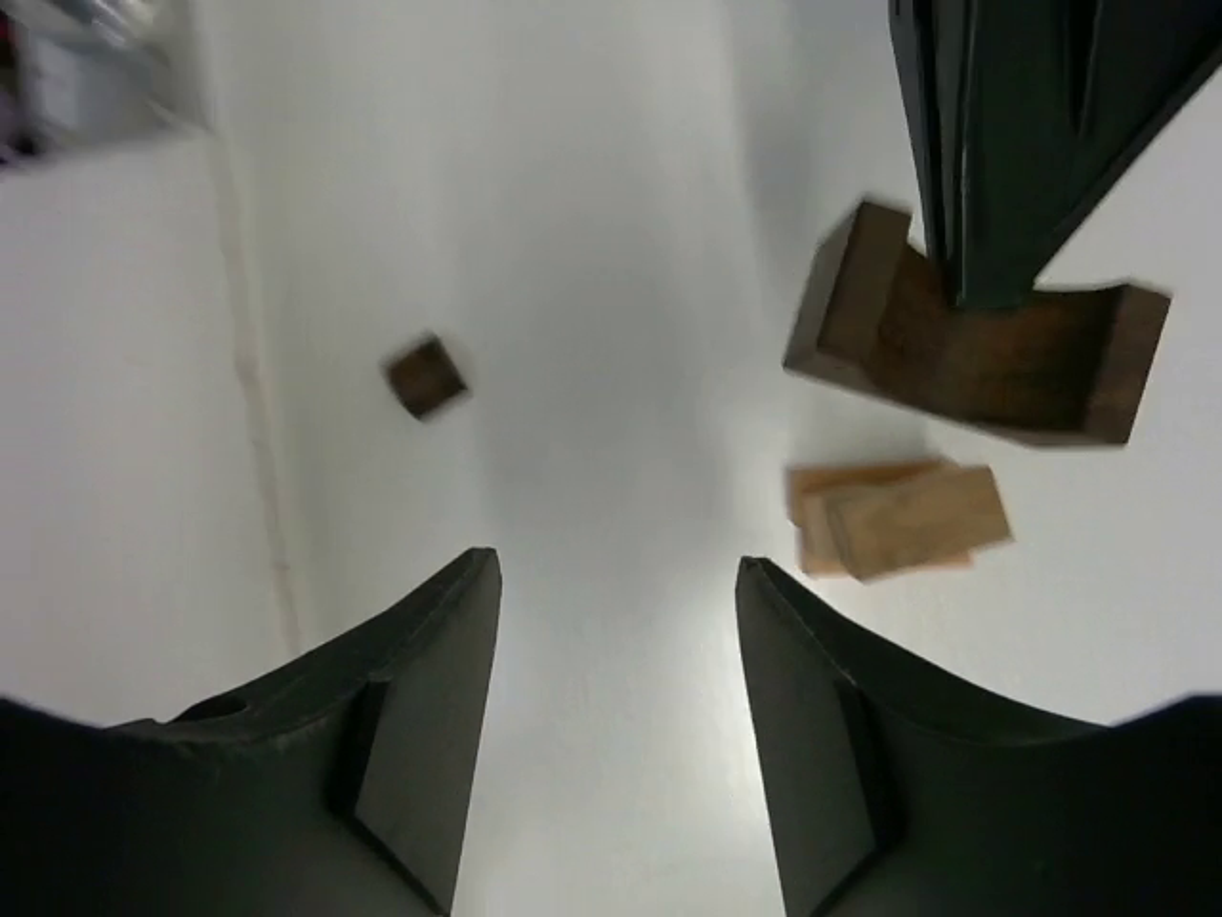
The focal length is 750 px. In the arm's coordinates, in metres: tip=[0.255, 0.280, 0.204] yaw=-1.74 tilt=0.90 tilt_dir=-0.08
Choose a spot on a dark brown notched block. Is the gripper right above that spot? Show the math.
Dark brown notched block: pixel (1051, 371)
Going straight down, the gripper lands at: (662, 529)
Gap right in the picture ≈ 0.086 m
Gap up in the picture ≈ 0.040 m
Picture right, in the arm's axes = (cos(yaw), sin(yaw)) = (cos(-1.74), sin(-1.74)) = (-0.168, -0.986)
Picture up, in the arm's axes = (-sin(yaw), cos(yaw)) = (0.986, -0.168)
Move = gap right · picture right + gap up · picture up = 0.086 · (-0.168, -0.986) + 0.040 · (0.986, -0.168) = (0.025, -0.092) m
New position = tip + move = (0.255, 0.280) + (0.025, -0.092) = (0.280, 0.188) m
Distance to move = √(0.025² + (-0.092)²) = 0.095 m
Lined up (within 0.02 m)? 0.095 ≥ 0.02, so no
